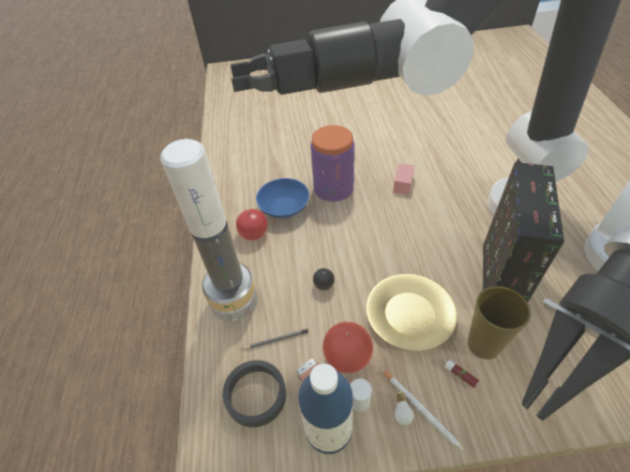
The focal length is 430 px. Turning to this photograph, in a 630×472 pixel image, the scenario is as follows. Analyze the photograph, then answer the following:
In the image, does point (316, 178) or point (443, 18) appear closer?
point (443, 18)

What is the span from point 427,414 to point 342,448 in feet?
0.43

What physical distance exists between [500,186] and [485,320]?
0.38 meters

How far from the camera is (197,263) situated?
82.8cm

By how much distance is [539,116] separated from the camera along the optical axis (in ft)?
2.29

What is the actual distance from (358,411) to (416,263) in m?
0.29

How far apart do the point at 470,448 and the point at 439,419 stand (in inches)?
2.04

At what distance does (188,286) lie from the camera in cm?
174.4

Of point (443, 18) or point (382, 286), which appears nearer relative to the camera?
point (443, 18)

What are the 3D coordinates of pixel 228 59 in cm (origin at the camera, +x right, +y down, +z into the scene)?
(-27.5, -55.9, 135.2)

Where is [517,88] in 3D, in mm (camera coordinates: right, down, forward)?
(540, -395, 1164)

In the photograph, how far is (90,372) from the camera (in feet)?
4.98

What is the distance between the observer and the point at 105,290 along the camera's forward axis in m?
1.75

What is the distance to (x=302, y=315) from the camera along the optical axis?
742mm

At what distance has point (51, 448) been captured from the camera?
53.37 inches

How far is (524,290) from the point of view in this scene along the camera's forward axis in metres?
0.66

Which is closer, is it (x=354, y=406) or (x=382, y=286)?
(x=354, y=406)
